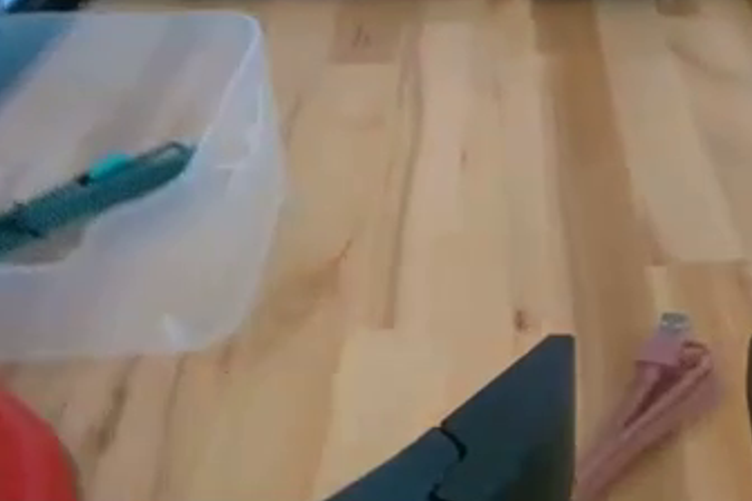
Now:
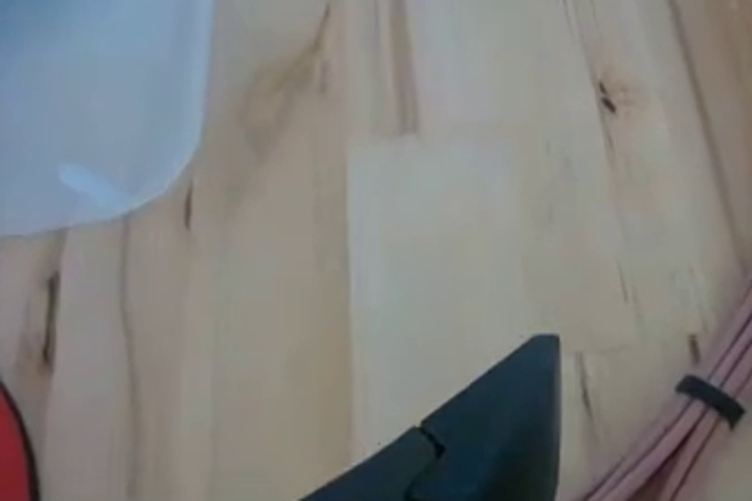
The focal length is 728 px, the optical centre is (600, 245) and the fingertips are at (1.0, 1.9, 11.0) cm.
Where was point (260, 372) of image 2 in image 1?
[254, 470]
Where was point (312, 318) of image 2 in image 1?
[299, 438]
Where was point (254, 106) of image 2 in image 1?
[285, 297]
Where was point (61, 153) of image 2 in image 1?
[151, 309]
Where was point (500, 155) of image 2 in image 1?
[445, 348]
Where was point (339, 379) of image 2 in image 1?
[309, 479]
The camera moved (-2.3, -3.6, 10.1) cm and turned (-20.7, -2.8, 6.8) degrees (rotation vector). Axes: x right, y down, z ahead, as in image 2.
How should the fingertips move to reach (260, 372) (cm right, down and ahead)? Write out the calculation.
Match in image 1: (254, 470)
Lens distortion: small
With the camera's turn undone = (254, 470) rotated by (20.7, 2.8, -6.8) degrees = (325, 233)
Disparity in y = 233 - 372 = -139 px
Pixels from centre = 233 - 245 = -12 px
Depth = (focal length · move down - pixels from centre · move ahead) / disparity = (728 · (-3.6) - (-12) · 10.1) / (-139) = (-2620.8 - (-121.2)) / (-139) = -2499.6 / (-139) = 18.0 cm
Right of the camera = (x - centre x) · depth / focal length = (260 - 600) · 18.0 / 728 = -8.4 cm
Down from the camera = (y - centre y) · depth / focal length = (372 - 245) · 18.0 / 728 = 3.1 cm
From the fingertips = (right, down, depth) - fingertips = (-8.4, 3.1, 18.0) - (1.0, 1.9, 11.0) = (-9.4, 1.2, 7.0) cm
Between the fingers? no
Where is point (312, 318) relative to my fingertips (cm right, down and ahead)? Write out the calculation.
Match in image 1: (299, 438)
Lens distortion: small
With the camera's turn undone = (299, 438) rotated by (20.7, 2.8, -6.8) degrees = (358, 200)
Disparity in y = 200 - 318 = -118 px
Pixels from centre = 200 - 245 = -45 px
Depth = (focal length · move down - pixels from centre · move ahead) / disparity = (728 · (-3.6) - (-45) · 10.1) / (-118) = (-2620.8 - (-454.5)) / (-118) = -2166.3 / (-118) = 18.4 cm
Right of the camera = (x - centre x) · depth / focal length = (312 - 600) · 18.4 / 728 = -7.3 cm
Down from the camera = (y - centre y) · depth / focal length = (318 - 245) · 18.4 / 728 = 1.8 cm
From the fingertips = (right, down, depth) - fingertips = (-7.3, 1.8, 18.4) - (1.0, 1.9, 11.0) = (-8.3, -0.1, 7.4) cm
Between the fingers? no
